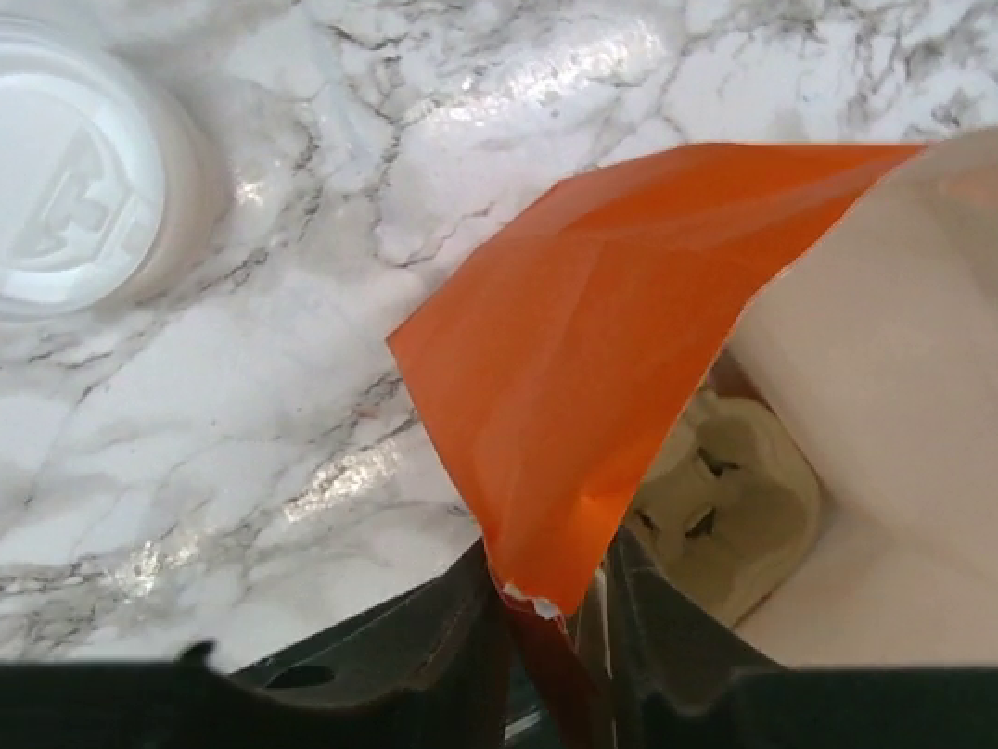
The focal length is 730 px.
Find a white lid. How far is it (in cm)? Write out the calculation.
Position in the image: (78, 162)
Edge pixels: (79, 49), (79, 306)
Apparent size = 306 - 49 = 257 px
Real size ≈ 8.2 cm
Depth = focal length * real size / apparent size = 730 * 8.2 / 257 = 23.3 cm
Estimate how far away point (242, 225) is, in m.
0.30
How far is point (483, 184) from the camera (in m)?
0.33
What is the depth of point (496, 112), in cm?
32.6
